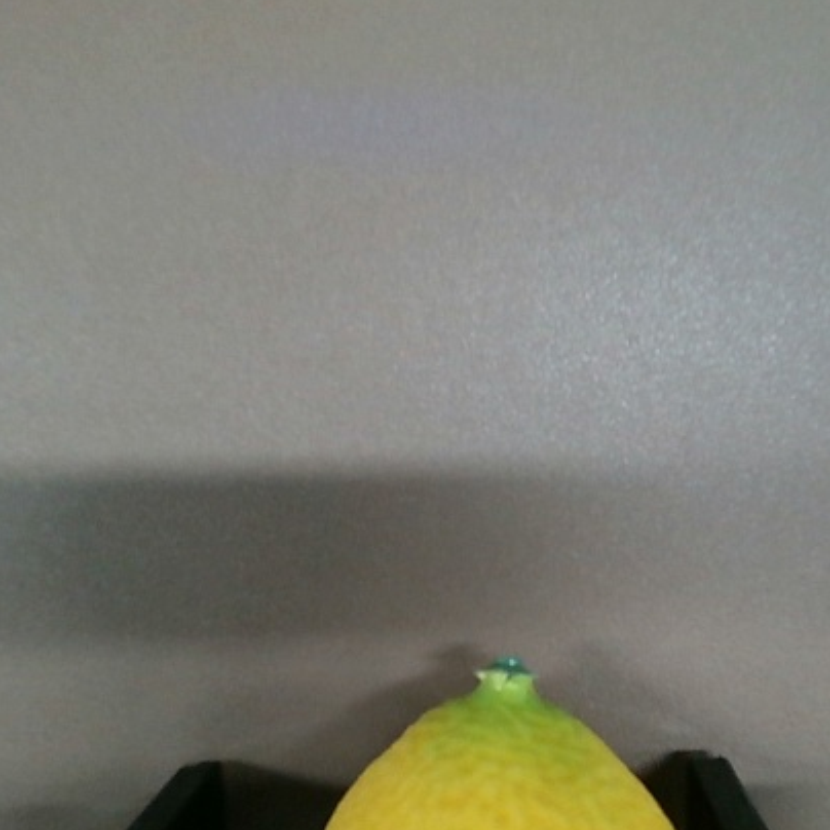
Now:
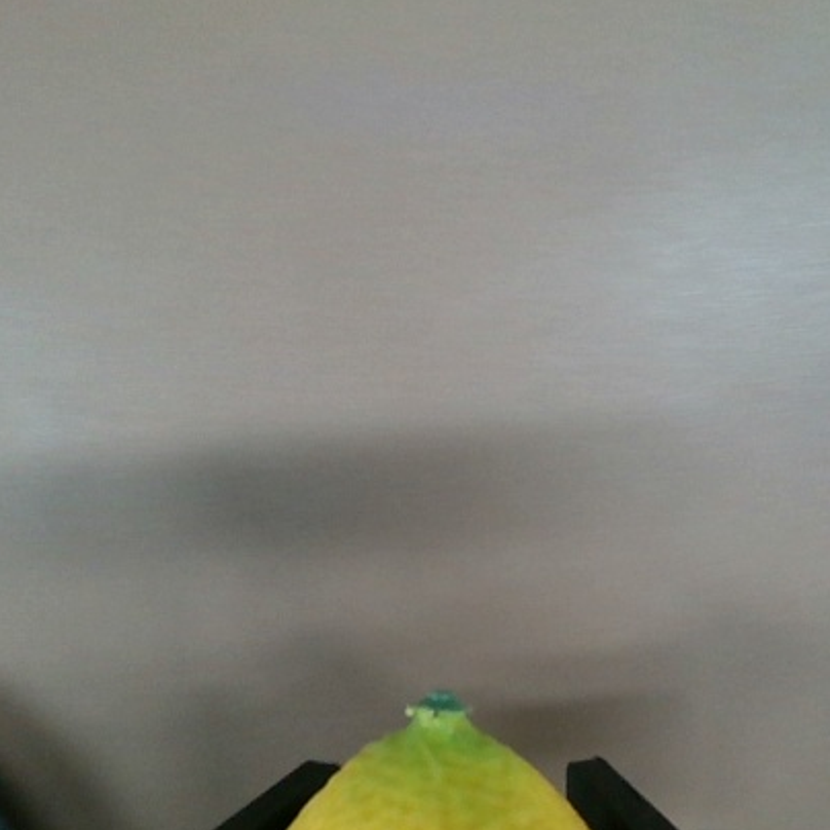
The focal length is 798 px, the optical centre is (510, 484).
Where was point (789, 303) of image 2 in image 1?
[119, 104]
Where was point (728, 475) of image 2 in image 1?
[17, 345]
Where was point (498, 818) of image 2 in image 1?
moved
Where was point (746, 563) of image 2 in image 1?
[38, 479]
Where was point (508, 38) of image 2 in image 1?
out of view
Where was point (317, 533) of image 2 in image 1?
out of view
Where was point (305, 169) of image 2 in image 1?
out of view
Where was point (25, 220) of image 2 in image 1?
out of view
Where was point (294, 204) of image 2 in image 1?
out of view
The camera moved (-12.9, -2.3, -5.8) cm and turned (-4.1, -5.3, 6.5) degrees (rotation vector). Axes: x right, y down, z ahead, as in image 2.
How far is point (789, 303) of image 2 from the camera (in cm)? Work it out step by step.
Same point in image 1: (119, 104)
Lens distortion: small
Without the rotation = (119, 104) rotated by (4.1, 5.3, -6.5) degrees = (152, 93)
Disparity in x = 152 − 789 = -637 px
Pixels from centre = 152 − 510 = -358 px
Depth = (focal length × move right − pixels from centre × move ahead) ÷ disparity = (798 × (-12.9) − (-358) × (-5.8)) ÷ (-637) = (-10294.2 − 2076.4) ÷ (-637) = -12370.6 ÷ (-637) = 19.4 cm
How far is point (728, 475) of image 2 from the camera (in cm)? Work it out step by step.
Same point in image 1: (17, 345)
Lens distortion: small
Without the rotation = (17, 345) rotated by (4.1, 5.3, -6.5) degrees = (93, 345)
Disparity in x = 93 − 728 = -635 px
Pixels from centre = 93 − 510 = -417 px
Depth = (focal length × move right − pixels from centre × move ahead) ÷ disparity = (798 × (-12.9) − (-417) × (-5.8)) ÷ (-635) = (-10294.2 − 2418.6) ÷ (-635) = -12712.8 ÷ (-635) = 20.0 cm
